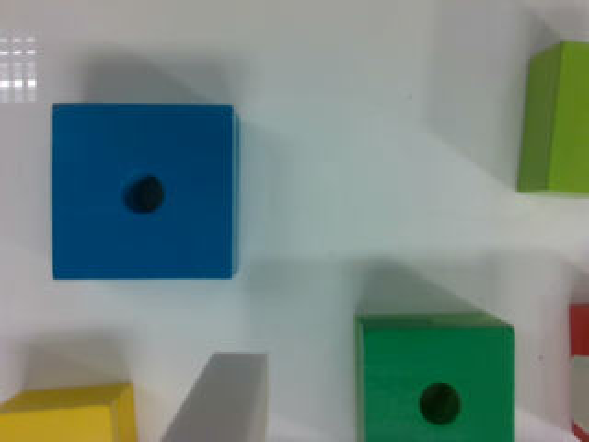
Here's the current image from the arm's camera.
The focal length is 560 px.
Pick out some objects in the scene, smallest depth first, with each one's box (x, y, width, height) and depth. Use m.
1. green block: [357, 313, 158, 129], 0.223 m
2. yellow block: [0, 383, 136, 59], 0.224 m
3. green block: [517, 41, 72, 156], 0.225 m
4. blue block: [52, 105, 187, 175], 0.237 m

